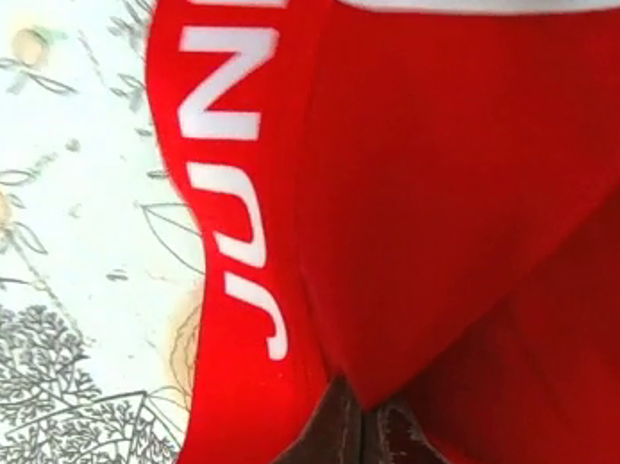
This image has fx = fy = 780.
[request] Along the viewing direction, how far away is the surface at column 594, row 204 (mm)? Digits only.
[reply] 138
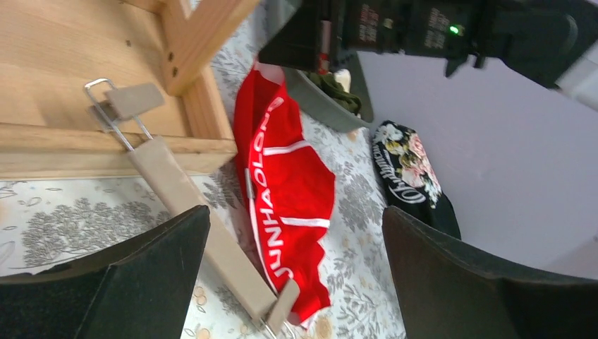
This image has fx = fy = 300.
[request] Along the viewing direction, how far away is the surface at column 222, row 174 (mm)? Digits only.
[reply] 352
